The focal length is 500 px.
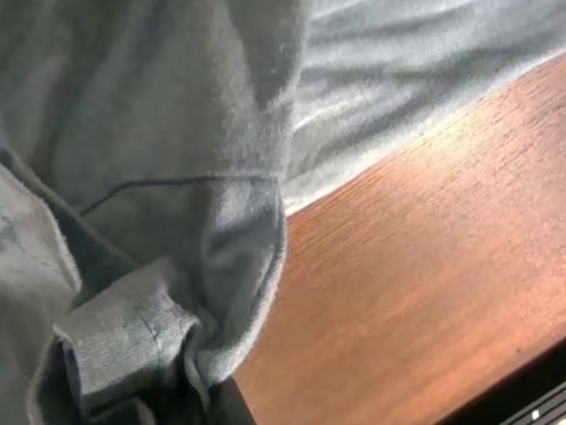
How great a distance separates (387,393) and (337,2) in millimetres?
239

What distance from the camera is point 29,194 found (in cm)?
13.0

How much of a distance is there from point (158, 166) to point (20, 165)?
0.129 ft

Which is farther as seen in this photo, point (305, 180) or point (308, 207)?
point (308, 207)

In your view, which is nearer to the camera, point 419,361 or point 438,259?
point 438,259

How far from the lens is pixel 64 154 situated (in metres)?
0.136

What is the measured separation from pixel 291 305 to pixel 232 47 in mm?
131

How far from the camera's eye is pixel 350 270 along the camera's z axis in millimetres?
234

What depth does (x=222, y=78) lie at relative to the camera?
133 mm

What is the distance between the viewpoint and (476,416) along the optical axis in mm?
362

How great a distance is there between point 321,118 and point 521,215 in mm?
144

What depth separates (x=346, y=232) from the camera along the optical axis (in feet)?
0.719

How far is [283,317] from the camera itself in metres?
0.232

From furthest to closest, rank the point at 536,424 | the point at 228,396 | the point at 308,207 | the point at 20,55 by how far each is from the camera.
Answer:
the point at 536,424
the point at 308,207
the point at 20,55
the point at 228,396

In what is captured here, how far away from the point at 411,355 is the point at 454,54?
0.584ft

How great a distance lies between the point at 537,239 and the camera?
28.4cm

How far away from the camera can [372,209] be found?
219 mm

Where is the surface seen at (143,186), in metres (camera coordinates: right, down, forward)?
(-0.040, -0.007, 0.139)

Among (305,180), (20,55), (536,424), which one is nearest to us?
(20,55)

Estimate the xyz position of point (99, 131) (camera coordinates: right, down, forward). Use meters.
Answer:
(-0.052, -0.023, 0.135)

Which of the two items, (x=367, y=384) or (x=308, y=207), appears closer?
(x=308, y=207)

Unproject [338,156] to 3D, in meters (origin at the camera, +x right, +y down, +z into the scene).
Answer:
(0.019, -0.020, 0.184)

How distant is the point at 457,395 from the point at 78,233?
299 mm
